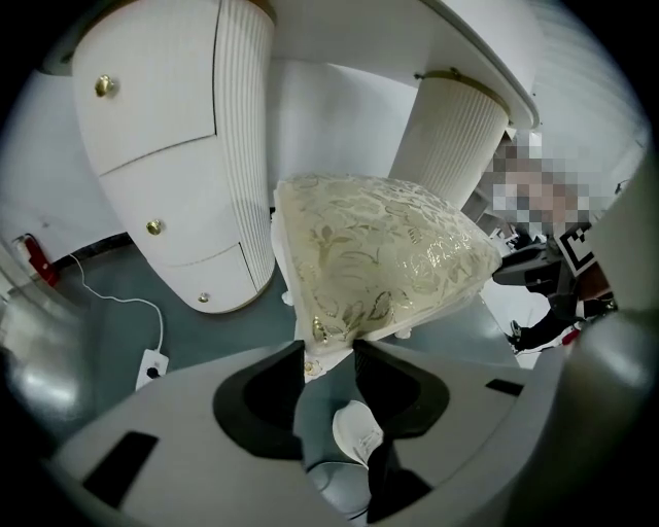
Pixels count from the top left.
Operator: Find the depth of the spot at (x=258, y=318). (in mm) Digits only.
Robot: 425
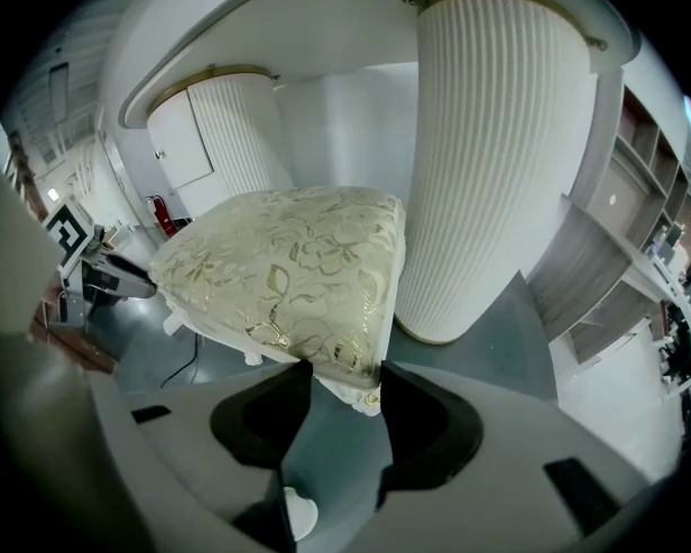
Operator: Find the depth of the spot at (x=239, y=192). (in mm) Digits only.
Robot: 387
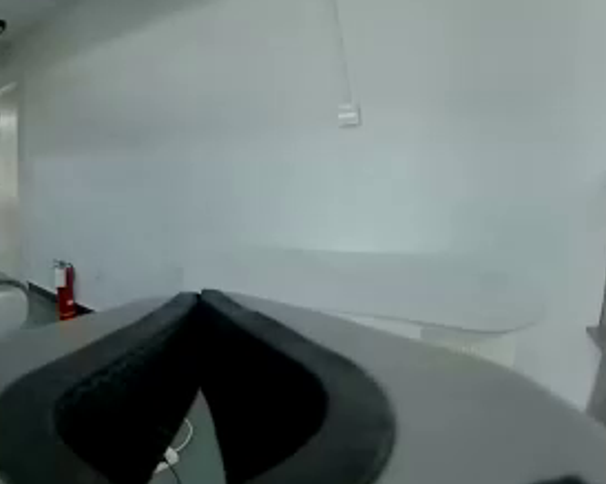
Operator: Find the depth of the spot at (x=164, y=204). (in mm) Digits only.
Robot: 1639
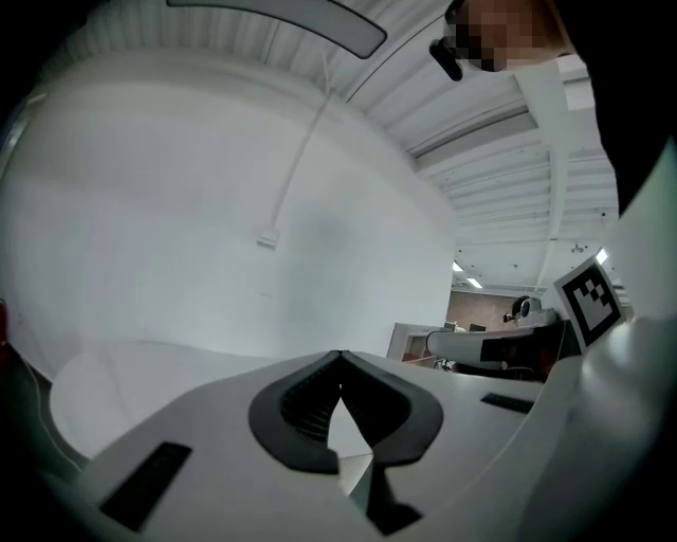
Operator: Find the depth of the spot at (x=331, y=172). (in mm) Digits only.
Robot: 799
